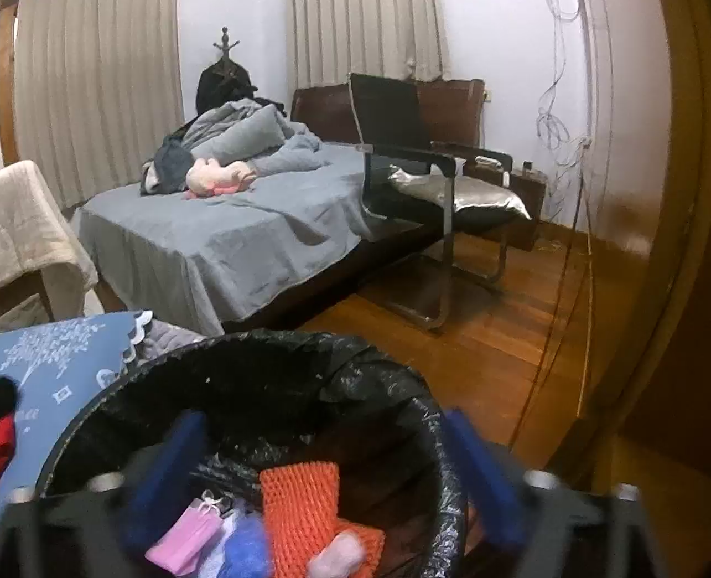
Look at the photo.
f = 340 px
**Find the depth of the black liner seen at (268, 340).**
It's about 325 mm away.

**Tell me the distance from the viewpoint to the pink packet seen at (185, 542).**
215 mm.

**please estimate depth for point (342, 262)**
I'd estimate 1345 mm.

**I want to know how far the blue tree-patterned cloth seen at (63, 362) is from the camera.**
Somewhere near 313 mm.

